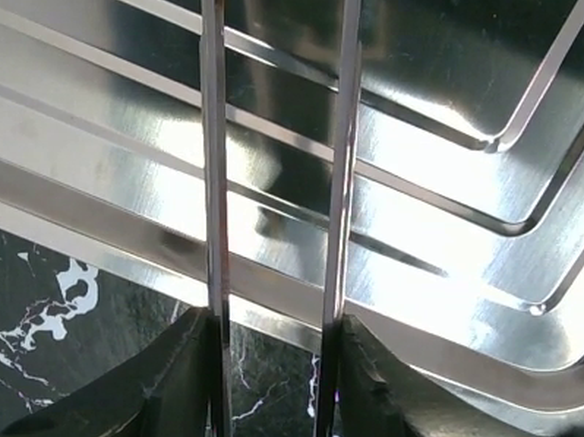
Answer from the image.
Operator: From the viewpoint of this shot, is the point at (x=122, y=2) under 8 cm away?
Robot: no
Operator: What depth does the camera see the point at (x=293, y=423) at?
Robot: The point at (x=293, y=423) sits 22.6 cm from the camera.
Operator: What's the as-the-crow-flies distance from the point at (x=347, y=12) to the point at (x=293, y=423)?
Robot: A string stretched from the point at (x=347, y=12) to the point at (x=293, y=423) would measure 15.4 cm.
